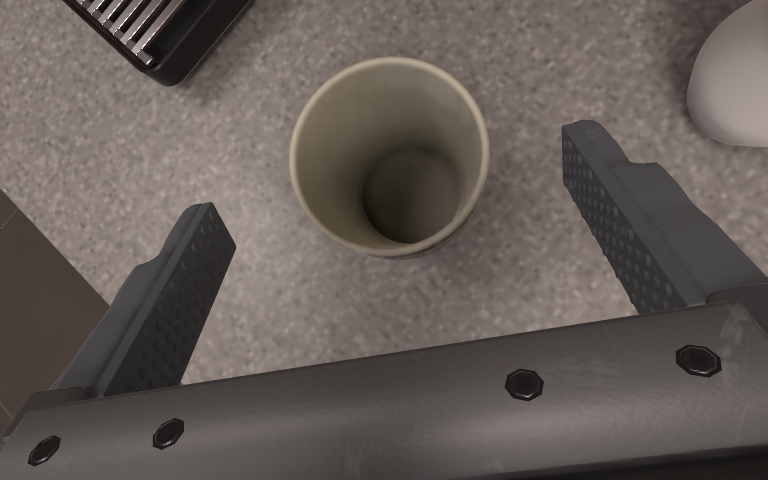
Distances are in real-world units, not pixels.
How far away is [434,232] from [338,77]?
10.8 cm

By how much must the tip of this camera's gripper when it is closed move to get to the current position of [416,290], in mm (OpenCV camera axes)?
(20, 47, 144)

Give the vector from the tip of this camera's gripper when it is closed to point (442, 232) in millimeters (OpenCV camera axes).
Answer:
(22, 13, 24)

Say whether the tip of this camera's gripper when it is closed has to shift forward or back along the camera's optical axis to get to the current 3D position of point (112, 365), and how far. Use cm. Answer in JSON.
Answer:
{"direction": "back", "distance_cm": 5.0}

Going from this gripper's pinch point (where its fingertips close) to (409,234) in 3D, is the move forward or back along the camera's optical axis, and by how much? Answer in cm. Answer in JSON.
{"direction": "forward", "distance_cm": 11.6}

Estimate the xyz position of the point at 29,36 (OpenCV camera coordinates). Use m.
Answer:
(-0.268, -0.154, 0.360)

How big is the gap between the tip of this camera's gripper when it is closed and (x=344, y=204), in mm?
89

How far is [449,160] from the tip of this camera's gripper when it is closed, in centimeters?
11.9

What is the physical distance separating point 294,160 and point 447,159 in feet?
0.343

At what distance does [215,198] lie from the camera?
32.5 centimetres

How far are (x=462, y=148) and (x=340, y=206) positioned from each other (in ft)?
0.211

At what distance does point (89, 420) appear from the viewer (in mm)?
75

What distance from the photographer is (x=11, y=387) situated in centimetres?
136.9

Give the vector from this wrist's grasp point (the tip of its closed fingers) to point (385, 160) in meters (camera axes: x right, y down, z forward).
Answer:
(0.001, -0.030, 0.121)

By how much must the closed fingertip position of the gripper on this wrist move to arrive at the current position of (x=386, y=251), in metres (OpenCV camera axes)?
(0.001, 0.020, 0.027)

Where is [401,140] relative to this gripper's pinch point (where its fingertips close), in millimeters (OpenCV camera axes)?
(10, -39, 111)

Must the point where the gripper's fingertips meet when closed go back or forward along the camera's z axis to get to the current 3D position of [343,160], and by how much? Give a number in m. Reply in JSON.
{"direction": "forward", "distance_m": 0.086}

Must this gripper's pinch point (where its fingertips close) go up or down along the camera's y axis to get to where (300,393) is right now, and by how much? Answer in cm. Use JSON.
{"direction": "down", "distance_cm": 3.8}

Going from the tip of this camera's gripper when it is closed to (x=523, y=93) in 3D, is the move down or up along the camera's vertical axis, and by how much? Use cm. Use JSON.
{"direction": "up", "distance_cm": 7.5}

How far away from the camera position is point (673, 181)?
106mm
